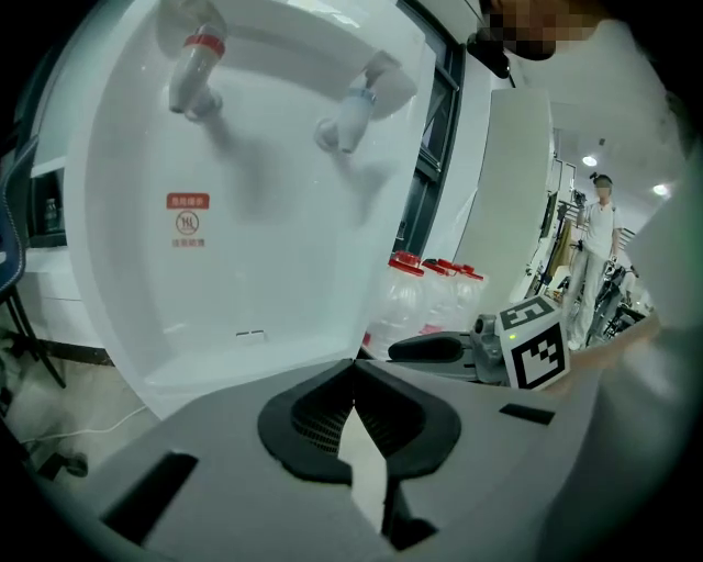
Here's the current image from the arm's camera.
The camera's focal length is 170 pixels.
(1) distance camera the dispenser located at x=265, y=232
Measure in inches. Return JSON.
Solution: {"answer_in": 5.2}
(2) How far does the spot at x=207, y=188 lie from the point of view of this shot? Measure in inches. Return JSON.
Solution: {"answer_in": 3.6}
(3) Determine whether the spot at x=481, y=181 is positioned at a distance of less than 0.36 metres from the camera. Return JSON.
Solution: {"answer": false}
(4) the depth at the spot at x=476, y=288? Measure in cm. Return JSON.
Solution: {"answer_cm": 77.1}
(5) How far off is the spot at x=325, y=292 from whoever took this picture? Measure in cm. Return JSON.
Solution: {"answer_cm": 19.5}
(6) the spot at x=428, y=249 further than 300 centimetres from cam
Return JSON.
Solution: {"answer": false}
